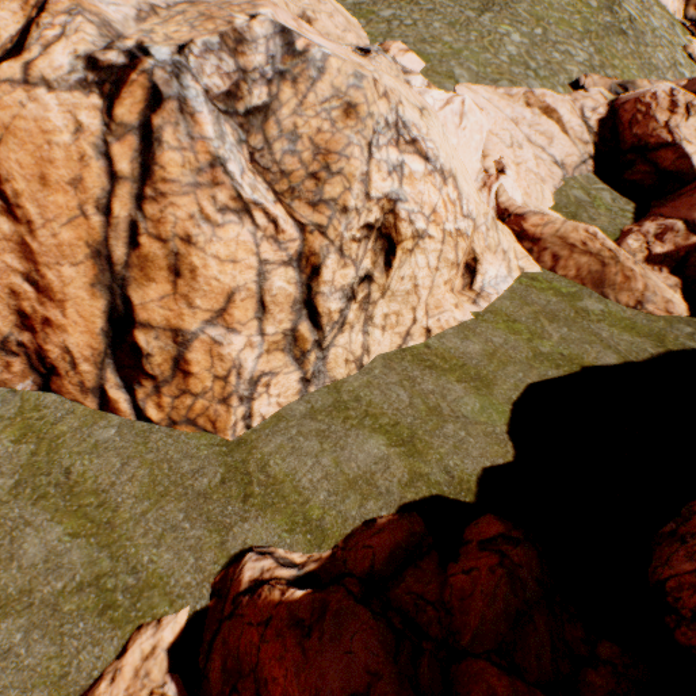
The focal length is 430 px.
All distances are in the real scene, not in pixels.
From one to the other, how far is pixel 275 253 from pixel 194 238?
1745mm

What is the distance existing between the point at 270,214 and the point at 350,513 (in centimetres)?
682

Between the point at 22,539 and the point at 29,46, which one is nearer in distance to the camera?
the point at 22,539

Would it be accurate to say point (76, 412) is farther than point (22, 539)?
Yes

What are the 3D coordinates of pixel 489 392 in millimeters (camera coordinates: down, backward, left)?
(1252, -11948, -4004)

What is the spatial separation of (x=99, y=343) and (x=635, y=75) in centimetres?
3964

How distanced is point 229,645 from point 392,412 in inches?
241

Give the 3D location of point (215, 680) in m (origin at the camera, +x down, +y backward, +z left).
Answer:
(5.56, -7.15, 2.19)

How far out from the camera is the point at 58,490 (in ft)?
31.4

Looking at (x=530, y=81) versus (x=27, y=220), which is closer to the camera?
(x=27, y=220)

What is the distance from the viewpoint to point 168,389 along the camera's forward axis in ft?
34.7

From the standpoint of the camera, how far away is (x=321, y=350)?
11.6 meters

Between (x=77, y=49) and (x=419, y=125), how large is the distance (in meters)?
7.62

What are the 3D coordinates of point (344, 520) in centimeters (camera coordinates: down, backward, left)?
(373, -920, 6)

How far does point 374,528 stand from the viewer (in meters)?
8.93

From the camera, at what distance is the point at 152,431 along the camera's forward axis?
1073 centimetres

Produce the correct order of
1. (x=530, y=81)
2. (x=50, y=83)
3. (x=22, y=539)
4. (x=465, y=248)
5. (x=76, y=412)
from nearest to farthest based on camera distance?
(x=22, y=539)
(x=50, y=83)
(x=76, y=412)
(x=465, y=248)
(x=530, y=81)

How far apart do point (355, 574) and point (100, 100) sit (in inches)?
429

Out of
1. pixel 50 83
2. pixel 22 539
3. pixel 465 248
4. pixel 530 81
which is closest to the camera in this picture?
pixel 22 539

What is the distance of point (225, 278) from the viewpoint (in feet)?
32.8

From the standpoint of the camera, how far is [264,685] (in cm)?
654

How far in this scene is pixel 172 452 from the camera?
10.3 metres

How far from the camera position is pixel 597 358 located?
1314 cm
